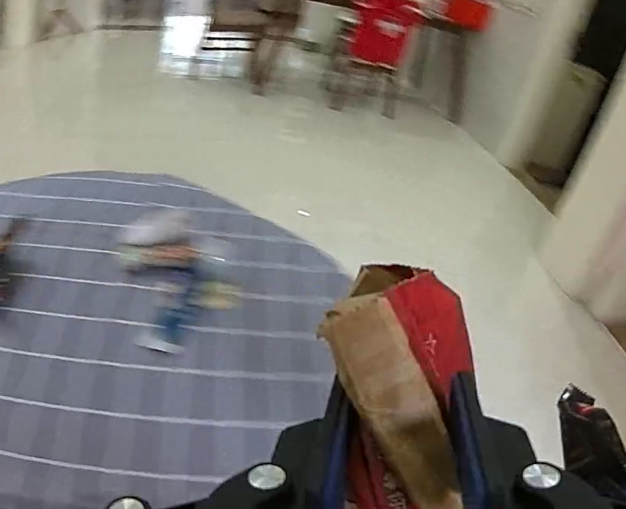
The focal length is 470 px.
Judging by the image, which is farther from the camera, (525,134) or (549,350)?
(525,134)

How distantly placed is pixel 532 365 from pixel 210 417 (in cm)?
132.4

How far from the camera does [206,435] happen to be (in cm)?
24.6

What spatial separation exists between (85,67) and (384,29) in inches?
79.94

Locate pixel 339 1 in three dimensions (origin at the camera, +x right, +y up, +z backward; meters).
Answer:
(0.101, 1.526, -2.536)

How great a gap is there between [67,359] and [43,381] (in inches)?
0.93

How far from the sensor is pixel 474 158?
8.679 feet

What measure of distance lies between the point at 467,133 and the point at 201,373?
306.1cm

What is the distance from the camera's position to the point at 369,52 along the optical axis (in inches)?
101.62

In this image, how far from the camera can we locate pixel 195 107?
2475 mm

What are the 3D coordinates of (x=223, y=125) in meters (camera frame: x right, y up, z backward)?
(-0.474, 0.658, -2.323)

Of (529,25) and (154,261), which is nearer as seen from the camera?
(154,261)

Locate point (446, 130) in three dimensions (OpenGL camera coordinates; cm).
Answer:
(87.4, 84.1, -295.7)

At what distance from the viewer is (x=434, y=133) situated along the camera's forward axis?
284.8cm

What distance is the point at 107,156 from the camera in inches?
73.79

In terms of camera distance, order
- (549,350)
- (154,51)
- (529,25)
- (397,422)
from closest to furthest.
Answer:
(397,422) → (549,350) → (529,25) → (154,51)

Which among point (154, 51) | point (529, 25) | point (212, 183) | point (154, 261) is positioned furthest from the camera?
point (154, 51)

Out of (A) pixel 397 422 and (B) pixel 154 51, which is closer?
(A) pixel 397 422

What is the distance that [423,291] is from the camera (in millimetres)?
106

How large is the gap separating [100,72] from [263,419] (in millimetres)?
3137

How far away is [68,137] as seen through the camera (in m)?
1.953

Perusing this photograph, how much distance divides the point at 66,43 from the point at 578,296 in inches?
158.77

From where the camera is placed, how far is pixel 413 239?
1786mm
